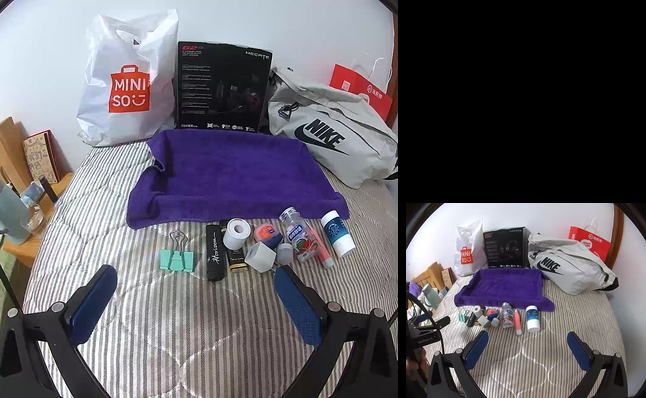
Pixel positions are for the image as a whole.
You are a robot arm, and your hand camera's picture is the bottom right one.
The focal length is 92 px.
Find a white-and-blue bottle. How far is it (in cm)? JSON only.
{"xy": [532, 318], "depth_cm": 25.4}
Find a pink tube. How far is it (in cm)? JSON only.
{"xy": [517, 323], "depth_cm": 26.8}
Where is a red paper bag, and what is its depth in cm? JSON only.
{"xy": [590, 243], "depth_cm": 30.3}
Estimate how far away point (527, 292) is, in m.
0.360
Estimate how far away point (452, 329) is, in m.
0.251
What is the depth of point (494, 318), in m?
0.267
